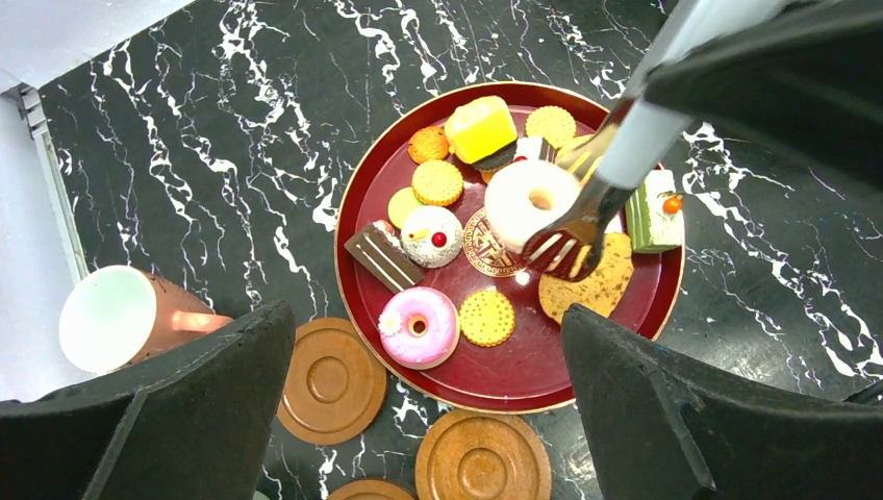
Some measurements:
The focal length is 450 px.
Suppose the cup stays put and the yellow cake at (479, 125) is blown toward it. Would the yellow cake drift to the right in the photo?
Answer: no
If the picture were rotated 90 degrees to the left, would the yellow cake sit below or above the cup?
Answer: above
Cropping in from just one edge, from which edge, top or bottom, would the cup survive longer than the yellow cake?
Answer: top
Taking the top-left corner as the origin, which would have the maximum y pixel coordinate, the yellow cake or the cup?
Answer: the cup
